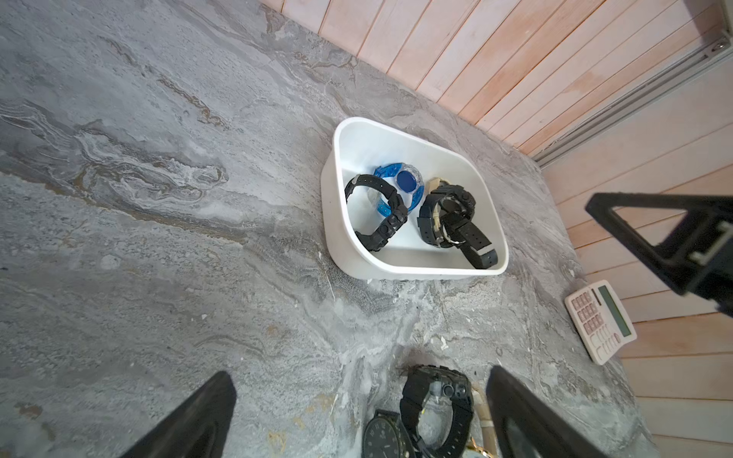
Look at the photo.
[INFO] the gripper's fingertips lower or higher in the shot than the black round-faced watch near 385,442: Higher.
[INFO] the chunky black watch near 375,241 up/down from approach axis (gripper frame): Down: 0.036m.
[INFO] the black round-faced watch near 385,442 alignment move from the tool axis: Right: 0.020m, down: 0.142m.
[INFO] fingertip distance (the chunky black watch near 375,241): 0.172m.
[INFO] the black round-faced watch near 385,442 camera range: 0.203m.
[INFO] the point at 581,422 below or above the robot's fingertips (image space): Below.
